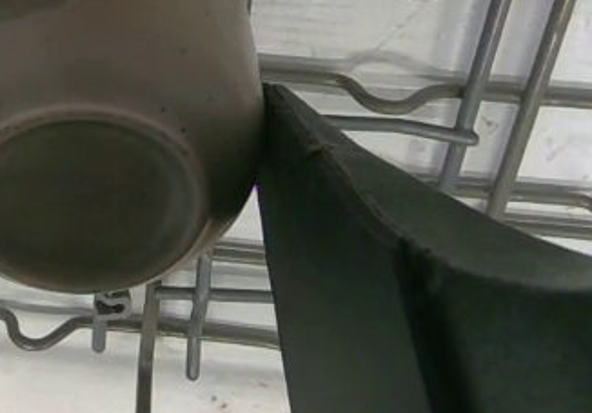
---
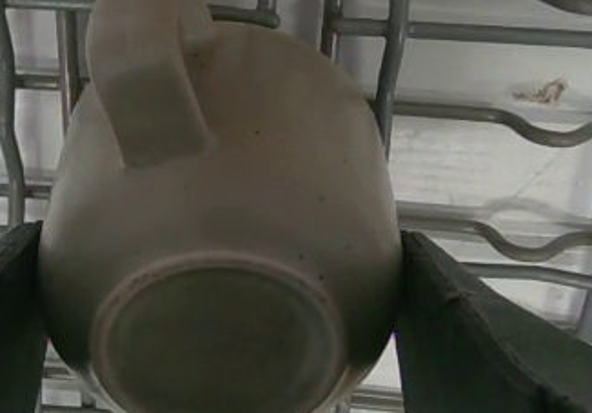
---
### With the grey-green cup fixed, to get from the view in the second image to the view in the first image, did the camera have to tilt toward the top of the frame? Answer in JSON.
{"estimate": "no"}

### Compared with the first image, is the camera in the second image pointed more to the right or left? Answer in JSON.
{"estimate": "left"}

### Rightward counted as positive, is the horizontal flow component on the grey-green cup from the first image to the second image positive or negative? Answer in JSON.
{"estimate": "positive"}

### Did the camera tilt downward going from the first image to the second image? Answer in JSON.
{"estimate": "no"}

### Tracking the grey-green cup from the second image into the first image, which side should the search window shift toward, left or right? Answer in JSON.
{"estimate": "left"}

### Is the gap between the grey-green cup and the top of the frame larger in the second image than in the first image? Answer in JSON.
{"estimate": "yes"}

